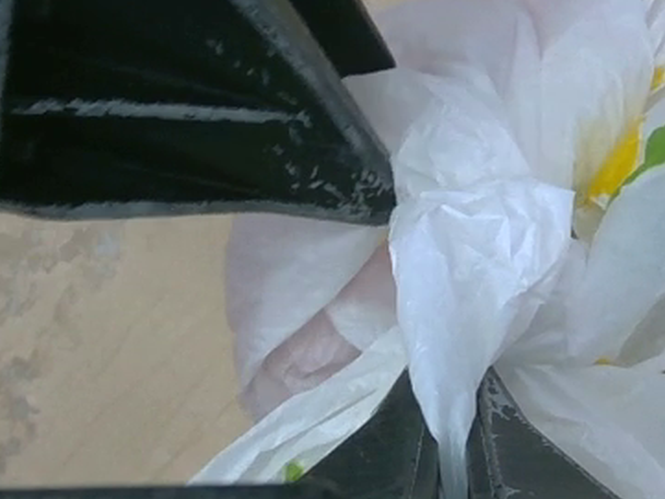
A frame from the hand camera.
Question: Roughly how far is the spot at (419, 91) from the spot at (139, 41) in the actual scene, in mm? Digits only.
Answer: 61

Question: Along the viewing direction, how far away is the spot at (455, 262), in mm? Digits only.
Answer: 134

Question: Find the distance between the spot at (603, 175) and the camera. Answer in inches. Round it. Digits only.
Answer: 6

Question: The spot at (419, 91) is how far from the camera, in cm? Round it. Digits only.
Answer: 17

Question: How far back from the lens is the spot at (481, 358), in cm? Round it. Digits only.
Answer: 12

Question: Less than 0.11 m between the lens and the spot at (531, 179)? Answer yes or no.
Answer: No.

